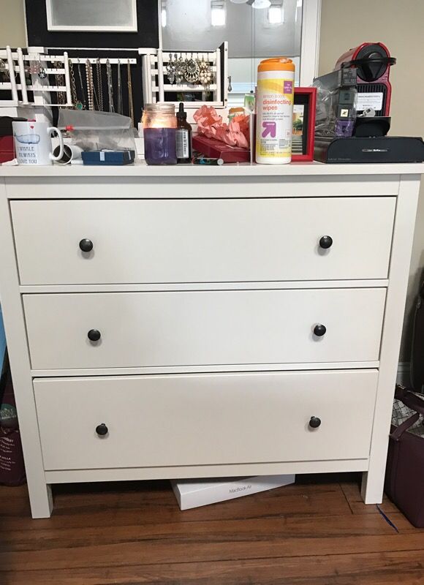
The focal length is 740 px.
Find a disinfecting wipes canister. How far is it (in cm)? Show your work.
Position in the image: (275, 110)
Opposite edges: (273, 164), (277, 57)
Size in the image = sqrt((277 - 273)^2 + (164 - 57)^2) = 107 px
Physical size ≈ 23.8 cm
Distance = focal length * physical size / size in the image = 740 * 23.8 / 107 = 164.6 cm
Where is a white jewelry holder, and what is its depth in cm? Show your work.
Position in the image: (165, 87)
Opposite edges: (142, 74), (226, 78)
Size in the image = sqrt((226 - 142)^2 + (78 - 74)^2) = 84 px
Physical size ≈ 21.6 cm
Distance = focal length * physical size / size in the image = 740 * 21.6 / 84 = 190.3 cm
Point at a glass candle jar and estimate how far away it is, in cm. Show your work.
Position in the image: (159, 134)
Opposite edges: (159, 104), (161, 164)
Size in the image = sqrt((161 - 159)^2 + (164 - 104)^2) = 60 px
Physical size ≈ 13.5 cm
Distance = focal length * physical size / size in the image = 740 * 13.5 / 60 = 166.5 cm
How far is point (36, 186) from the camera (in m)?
1.63
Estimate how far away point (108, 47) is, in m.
1.91
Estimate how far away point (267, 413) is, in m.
1.81
